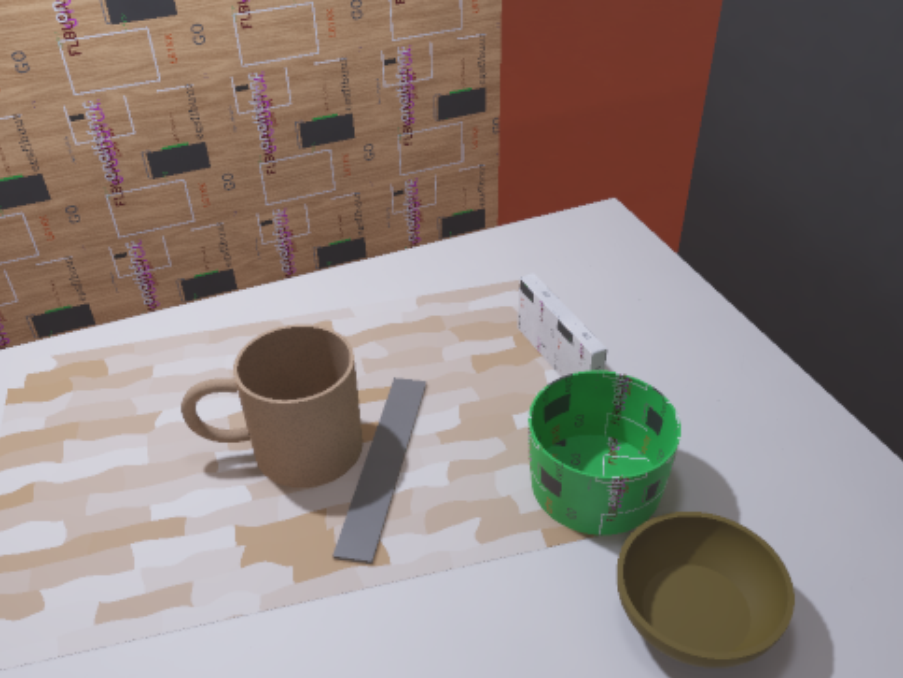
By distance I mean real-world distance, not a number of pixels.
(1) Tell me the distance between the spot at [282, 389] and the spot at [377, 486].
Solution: roughly 10.7 centimeters
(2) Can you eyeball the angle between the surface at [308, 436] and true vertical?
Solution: roughly 1°
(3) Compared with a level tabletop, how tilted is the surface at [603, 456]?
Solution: roughly 0°
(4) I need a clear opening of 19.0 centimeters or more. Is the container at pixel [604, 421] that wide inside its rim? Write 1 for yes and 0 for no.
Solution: 0
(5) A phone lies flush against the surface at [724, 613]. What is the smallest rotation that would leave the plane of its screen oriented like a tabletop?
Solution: roughly 0°
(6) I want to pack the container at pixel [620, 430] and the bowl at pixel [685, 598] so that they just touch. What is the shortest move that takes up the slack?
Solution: roughly 1.6 centimeters
